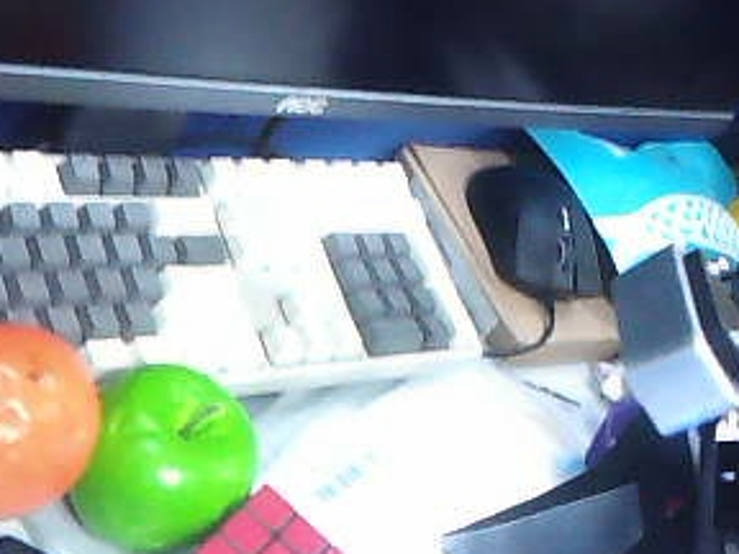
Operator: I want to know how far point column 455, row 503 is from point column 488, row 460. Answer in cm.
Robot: Close to 4.3 cm.
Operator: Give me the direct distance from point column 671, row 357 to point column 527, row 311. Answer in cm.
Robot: About 41.3 cm.
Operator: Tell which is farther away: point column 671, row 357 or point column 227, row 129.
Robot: Point column 227, row 129 lies farther out.
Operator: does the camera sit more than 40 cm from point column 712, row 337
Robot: no
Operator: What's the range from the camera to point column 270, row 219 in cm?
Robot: Depth: 62.8 cm.
